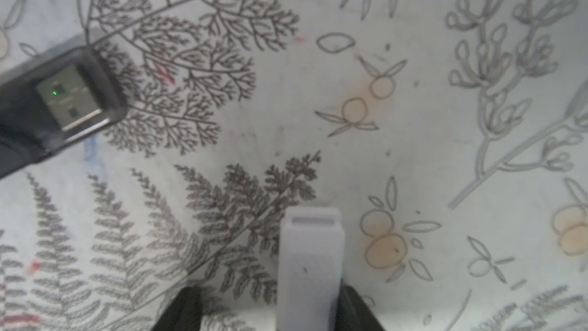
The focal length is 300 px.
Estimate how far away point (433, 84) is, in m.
0.078
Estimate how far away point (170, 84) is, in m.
0.079
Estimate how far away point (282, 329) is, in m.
0.090
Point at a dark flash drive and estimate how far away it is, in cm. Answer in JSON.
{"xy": [21, 121], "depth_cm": 7.3}
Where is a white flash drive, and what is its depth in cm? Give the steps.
Position in the image: (312, 239)
Edge pixels: (277, 290), (339, 293)
Apparent size = sqrt((339 - 277)^2 + (293 - 290)^2) = 62 px
True size: about 1.8 cm
Distance from the camera = focal length * true size / apparent size = 300 * 1.8 / 62 = 8.7 cm
